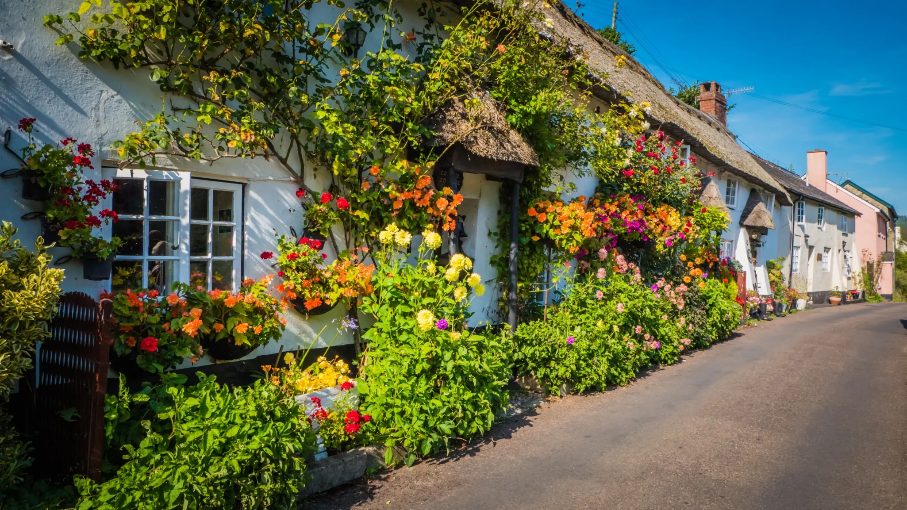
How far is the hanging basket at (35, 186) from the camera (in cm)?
384.4
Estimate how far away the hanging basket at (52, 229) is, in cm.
391.4
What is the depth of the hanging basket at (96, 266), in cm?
404.7
